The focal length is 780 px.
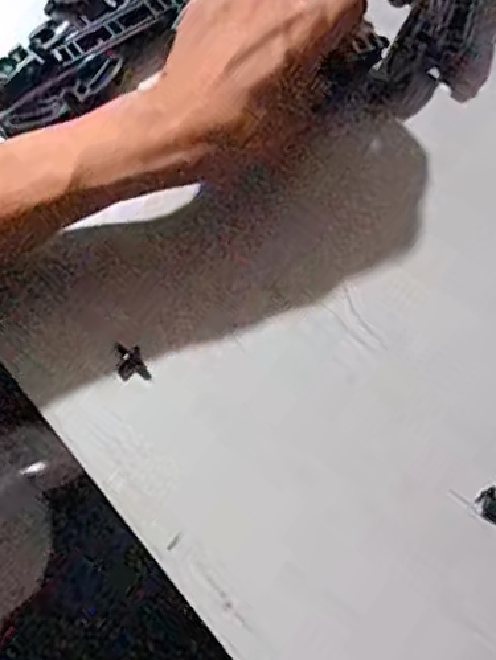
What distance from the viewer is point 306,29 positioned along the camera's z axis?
34.1 centimetres

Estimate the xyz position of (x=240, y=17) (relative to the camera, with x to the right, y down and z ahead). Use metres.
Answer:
(-0.004, -0.142, 0.342)

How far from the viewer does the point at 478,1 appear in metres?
0.436

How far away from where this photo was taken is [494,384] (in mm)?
383

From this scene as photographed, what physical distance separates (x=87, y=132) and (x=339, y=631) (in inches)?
9.76

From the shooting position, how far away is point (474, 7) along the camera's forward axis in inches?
17.15

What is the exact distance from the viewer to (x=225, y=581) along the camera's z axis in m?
0.367

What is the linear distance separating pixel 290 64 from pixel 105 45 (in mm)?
126

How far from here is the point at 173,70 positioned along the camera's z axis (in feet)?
1.145

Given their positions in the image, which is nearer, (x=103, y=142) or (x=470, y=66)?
(x=103, y=142)

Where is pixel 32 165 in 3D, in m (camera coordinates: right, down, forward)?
(-0.094, -0.072, 0.331)

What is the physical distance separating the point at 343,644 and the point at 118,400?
5.80 inches

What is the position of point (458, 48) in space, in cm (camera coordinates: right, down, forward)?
(11.8, -15.9, 43.3)

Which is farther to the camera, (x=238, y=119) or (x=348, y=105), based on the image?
(x=348, y=105)

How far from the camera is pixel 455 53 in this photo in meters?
0.433

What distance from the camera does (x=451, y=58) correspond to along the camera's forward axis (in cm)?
43.2

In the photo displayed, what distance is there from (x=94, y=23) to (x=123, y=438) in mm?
228

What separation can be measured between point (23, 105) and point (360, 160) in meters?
0.182

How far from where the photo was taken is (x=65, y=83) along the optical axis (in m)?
0.405

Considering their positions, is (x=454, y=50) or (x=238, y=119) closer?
(x=238, y=119)

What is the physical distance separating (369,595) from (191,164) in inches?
8.27
